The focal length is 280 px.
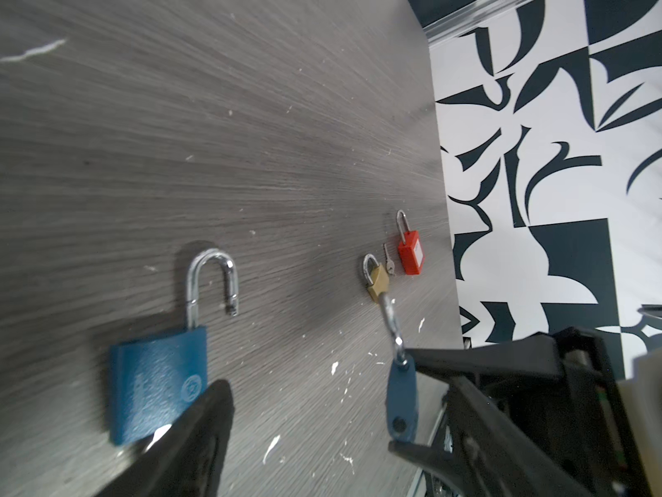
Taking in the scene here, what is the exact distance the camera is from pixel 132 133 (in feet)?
0.420

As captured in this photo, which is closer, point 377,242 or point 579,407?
point 579,407

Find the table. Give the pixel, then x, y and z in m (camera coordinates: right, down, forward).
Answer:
(303,191), at (-0.022, -0.044, 0.225)

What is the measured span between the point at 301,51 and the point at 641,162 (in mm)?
681

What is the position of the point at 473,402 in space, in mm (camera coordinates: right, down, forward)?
(41, 41, 80)

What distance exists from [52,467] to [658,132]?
856mm

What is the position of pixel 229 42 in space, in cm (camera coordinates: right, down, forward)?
(-6.5, -12.4, 17.5)

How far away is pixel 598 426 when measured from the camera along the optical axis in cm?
12.6

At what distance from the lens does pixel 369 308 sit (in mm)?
301

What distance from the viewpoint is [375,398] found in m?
0.296

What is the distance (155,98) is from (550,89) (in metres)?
0.757

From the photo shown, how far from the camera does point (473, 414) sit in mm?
79

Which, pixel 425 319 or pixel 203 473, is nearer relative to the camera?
pixel 203 473

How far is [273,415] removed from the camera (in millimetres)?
185

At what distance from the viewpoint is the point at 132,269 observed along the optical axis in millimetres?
125

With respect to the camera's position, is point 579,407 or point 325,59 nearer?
point 579,407

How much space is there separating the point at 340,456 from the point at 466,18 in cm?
83.6

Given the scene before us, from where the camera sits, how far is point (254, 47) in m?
0.192
